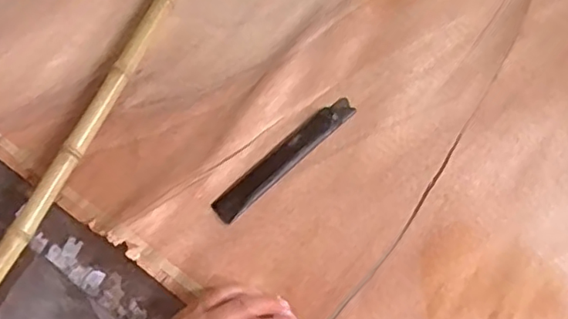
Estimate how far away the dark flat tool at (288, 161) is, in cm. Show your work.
Edge pixels: (218, 215), (348, 100)
Physical size across the view: about 15.3 cm
Size in the image = sqrt((348 - 218)^2 + (215 - 100)^2) = 174 px
Focal length: about 590 px
Depth = focal length * physical size / size in the image = 590 * 15.3 / 174 = 51.9 cm
